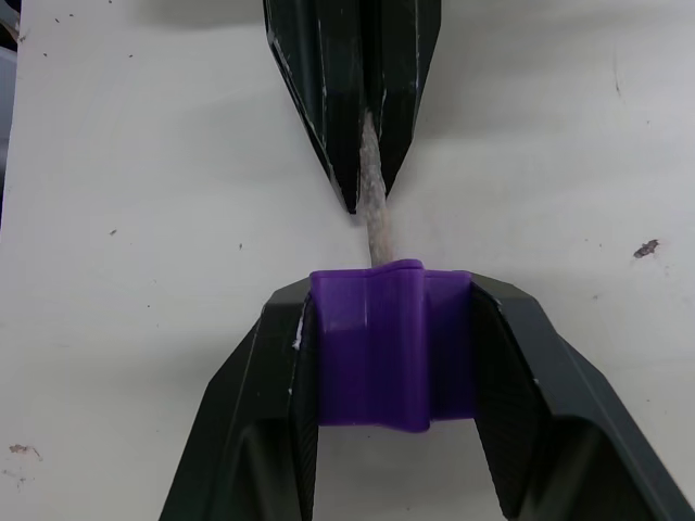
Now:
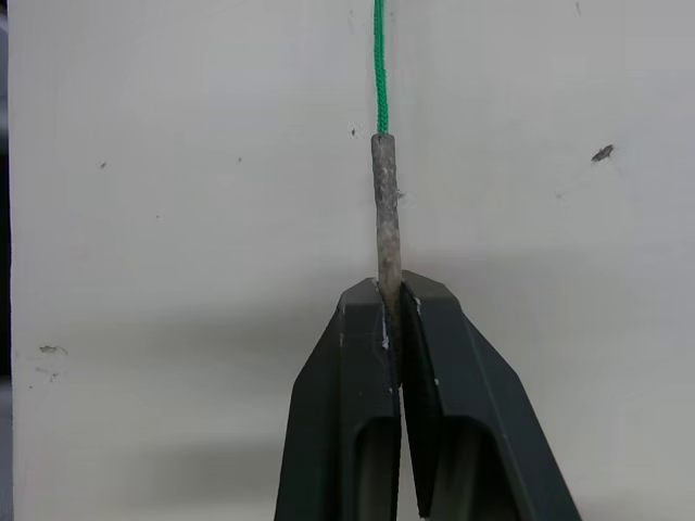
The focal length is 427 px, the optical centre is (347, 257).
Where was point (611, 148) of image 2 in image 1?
[656, 243]
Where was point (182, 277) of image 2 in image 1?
[173, 373]
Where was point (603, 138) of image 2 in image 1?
[646, 231]
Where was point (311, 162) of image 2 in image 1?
[320, 249]
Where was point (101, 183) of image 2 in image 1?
[93, 263]
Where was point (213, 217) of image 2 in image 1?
[210, 306]
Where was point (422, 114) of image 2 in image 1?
[445, 200]
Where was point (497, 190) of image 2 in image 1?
[527, 288]
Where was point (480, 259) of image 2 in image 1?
hidden
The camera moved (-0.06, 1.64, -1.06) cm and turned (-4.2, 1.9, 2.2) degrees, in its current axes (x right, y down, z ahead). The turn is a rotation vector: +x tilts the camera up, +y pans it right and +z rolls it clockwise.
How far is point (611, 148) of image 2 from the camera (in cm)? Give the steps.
Match in image 1: (656, 243)
Lens distortion: small
With the camera's turn undone = (656, 243) rotated by (4.2, -1.9, -2.2) degrees = (635, 201)
Disparity in y = 201 - 148 = 53 px
Pixels from centre = 201 - 257 = -56 px
Depth = (focal length × move down - pixels from centre × move ahead) / disparity = (427 × 1.64 - (-56) × (-1.06)) / 53 = (700.28 - 59.36) / 53 = 640.92 / 53 = 12.1 cm
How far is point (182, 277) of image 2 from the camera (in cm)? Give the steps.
Match in image 1: (173, 373)
Lens distortion: small
With the camera's turn undone = (173, 373) rotated by (4.2, -1.9, -2.2) degrees = (164, 348)
Disparity in y = 348 - 277 = 71 px
Pixels from centre = 348 - 257 = 91 px
Depth = (focal length × move down - pixels from centre × move ahead) / disparity = (427 × 1.64 - 91 × (-1.06)) / 71 = (700.28 - (-96.46)) / 71 = 796.74 / 71 = 11.2 cm
